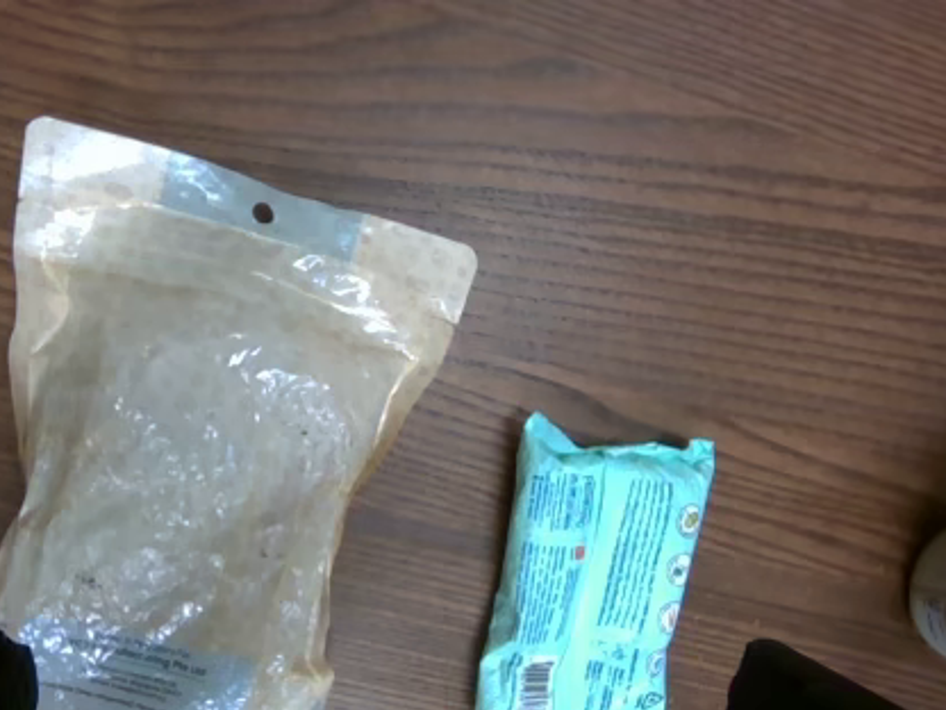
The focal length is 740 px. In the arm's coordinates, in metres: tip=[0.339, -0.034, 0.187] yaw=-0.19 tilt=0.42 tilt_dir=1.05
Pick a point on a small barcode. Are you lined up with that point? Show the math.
Small barcode: pixel (535, 692)
Spot straight below the gripper: (302, 483)
Gap right in the picture ≈ 0.092 m
Gap up in the picture ≈ -0.086 m
Picture right, in the arm's axes = (cos(yaw), sin(yaw)) = (cos(-0.19), sin(-0.19)) = (0.982, -0.189)
Picture up, in the arm's axes = (-sin(yaw), cos(yaw)) = (0.189, 0.982)
Move = gap right * picture right + gap up * picture up = 0.092 * (0.982, -0.189) + (-0.086) * (0.189, 0.982) = (0.074, -0.102) m
Target = tip + move = (0.339, -0.034) + (0.074, -0.102) = (0.413, -0.136) m
Length of the move = sqrt(0.074^2 + (-0.102)^2) = 0.126 m
Lined up (within 0.02 m)? 0.126 >= 0.02, so no
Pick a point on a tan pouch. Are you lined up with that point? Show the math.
Tan pouch: pixel (242, 310)
Spot straight below the gripper: (302, 483)
Gap right in the picture ≈ -0.021 m
Gap up in the picture ≈ 0.059 m
Picture right, in the arm's axes = (cos(yaw), sin(yaw)) = (cos(-0.19), sin(-0.19)) = (0.982, -0.189)
Picture up, in the arm's axes = (-sin(yaw), cos(yaw)) = (0.189, 0.982)
Move = gap right * picture right + gap up * picture up = -0.021 * (0.982, -0.189) + 0.059 * (0.189, 0.982) = (-0.009, 0.062) m
Target = tip + move = (0.339, -0.034) + (-0.009, 0.062) = (0.330, 0.028) m
Length of the move = sqrt((-0.009)^2 + 0.062^2) = 0.063 m
Lined up (within 0.02 m)? 0.063 >= 0.02, so no
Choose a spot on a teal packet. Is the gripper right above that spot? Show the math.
Teal packet: pixel (610, 499)
Spot straight below the gripper: (302, 483)
Gap right in the picture ≈ 0.115 m
Gap up in the picture ≈ -0.008 m
Picture right, in the arm's axes = (cos(yaw), sin(yaw)) = (cos(-0.19), sin(-0.19)) = (0.982, -0.189)
Picture up, in the arm's axes = (-sin(yaw), cos(yaw)) = (0.189, 0.982)
Move = gap right * picture right + gap up * picture up = 0.115 * (0.982, -0.189) + (-0.008) * (0.189, 0.982) = (0.111, -0.030) m
Target = tip + move = (0.339, -0.034) + (0.111, -0.030) = (0.450, -0.064) m
Length of the move = sqrt(0.111^2 + (-0.030)^2) = 0.115 m
Lined up (within 0.02 m)? 0.115 >= 0.02, so no
